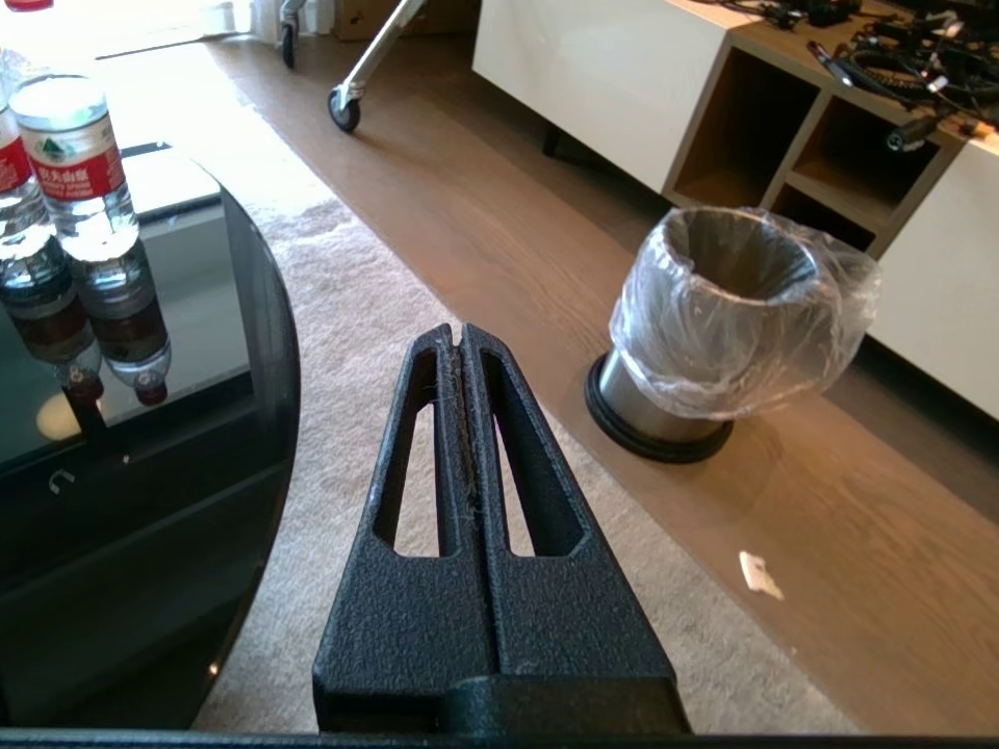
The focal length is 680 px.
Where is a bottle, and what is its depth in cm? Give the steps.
Location: (57, 97)
Edges: (24, 139), (108, 114)
Size in the image = sqrt((108 - 24)^2 + (139 - 114)^2) = 88 px
Real size ≈ 5.8 cm
Depth = focal length * real size / size in the image = 680 * 5.8 / 88 = 44.8 cm
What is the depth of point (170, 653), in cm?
33.5
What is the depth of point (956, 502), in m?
0.979
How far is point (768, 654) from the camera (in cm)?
81.1
